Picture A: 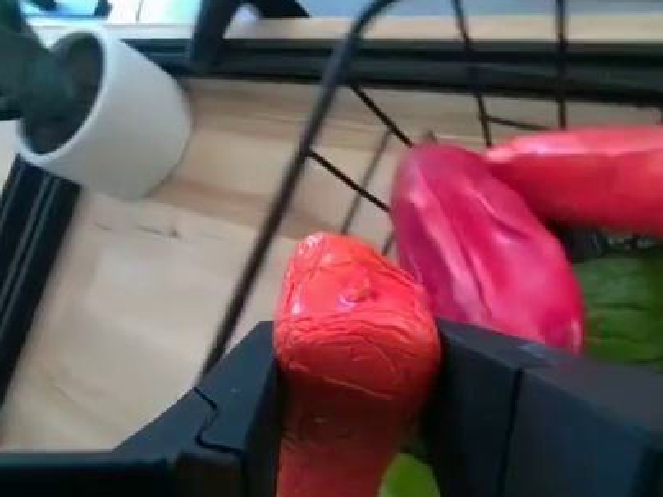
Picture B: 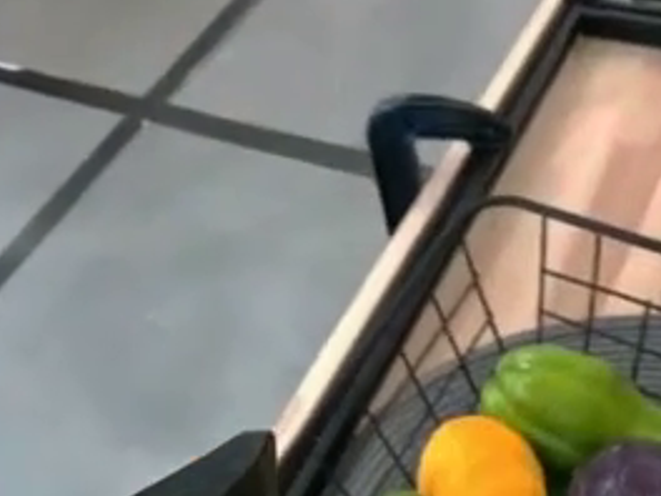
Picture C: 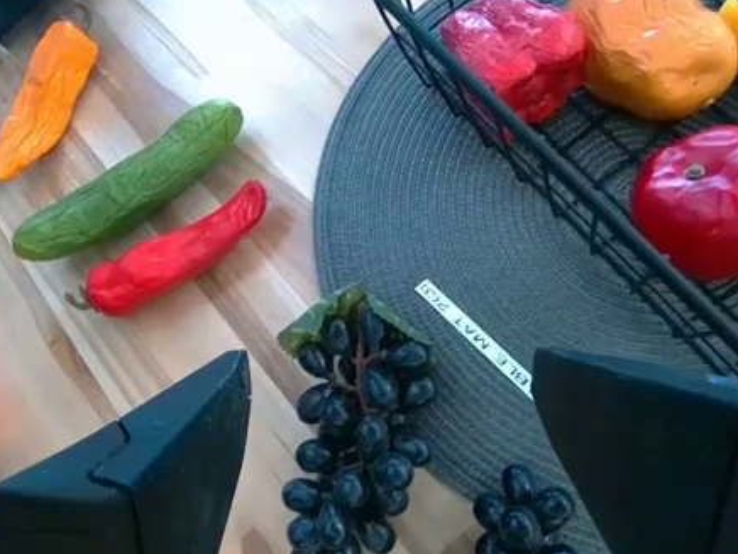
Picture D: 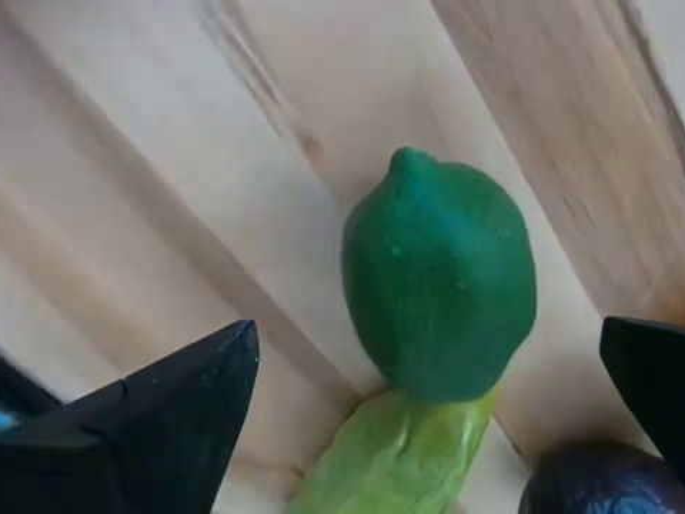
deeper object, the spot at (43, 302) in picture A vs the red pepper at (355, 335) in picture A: The spot at (43, 302) in picture A
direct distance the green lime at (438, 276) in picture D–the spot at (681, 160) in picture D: 8.8 centimeters
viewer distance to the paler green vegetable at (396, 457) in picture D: 14.4 centimeters
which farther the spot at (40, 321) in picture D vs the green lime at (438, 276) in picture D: The spot at (40, 321) in picture D
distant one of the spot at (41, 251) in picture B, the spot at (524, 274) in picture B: The spot at (41, 251) in picture B
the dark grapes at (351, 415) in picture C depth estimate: 26.9 centimeters
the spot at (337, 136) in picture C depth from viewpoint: 35.2 centimeters
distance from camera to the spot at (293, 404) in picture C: 31.3 centimeters
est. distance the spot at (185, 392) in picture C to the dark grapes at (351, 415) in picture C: 19.4 centimeters
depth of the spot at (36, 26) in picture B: 242.6 centimeters
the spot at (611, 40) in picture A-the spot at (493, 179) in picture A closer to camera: The spot at (493, 179) in picture A
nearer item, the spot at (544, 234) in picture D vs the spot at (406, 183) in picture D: The spot at (406, 183) in picture D
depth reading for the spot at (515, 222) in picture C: 31.7 centimeters
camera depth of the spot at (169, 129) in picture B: 200.5 centimeters
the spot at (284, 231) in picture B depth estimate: 169.8 centimeters
